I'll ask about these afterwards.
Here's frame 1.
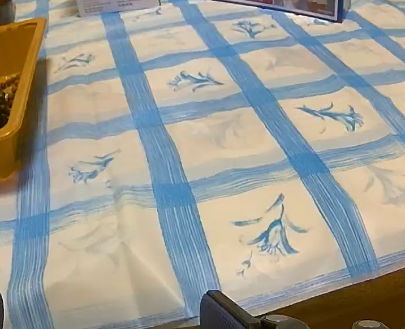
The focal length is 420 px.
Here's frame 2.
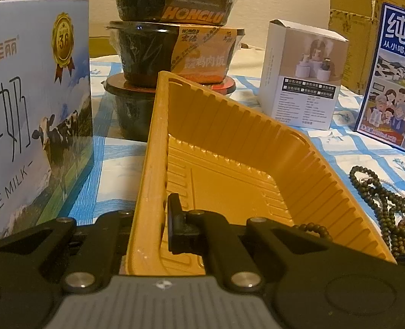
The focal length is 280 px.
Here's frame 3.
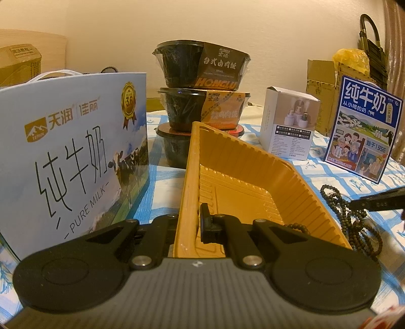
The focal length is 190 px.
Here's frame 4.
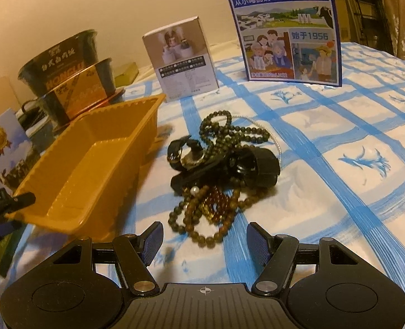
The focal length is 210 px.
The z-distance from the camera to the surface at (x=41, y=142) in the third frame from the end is 184 mm.
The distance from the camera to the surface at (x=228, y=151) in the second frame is 351 mm.
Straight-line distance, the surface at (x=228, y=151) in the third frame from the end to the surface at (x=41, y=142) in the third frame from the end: 225 mm.
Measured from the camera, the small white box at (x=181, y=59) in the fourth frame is 432 mm away.
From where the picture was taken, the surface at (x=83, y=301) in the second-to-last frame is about 33 mm away.
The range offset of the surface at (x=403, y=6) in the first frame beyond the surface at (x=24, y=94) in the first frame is 303 mm.
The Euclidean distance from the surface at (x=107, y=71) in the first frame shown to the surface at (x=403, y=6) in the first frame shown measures 526 mm.
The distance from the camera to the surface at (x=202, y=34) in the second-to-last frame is 1024 mm.
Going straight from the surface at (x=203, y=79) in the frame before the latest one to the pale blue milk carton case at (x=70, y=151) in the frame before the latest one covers 270 mm.
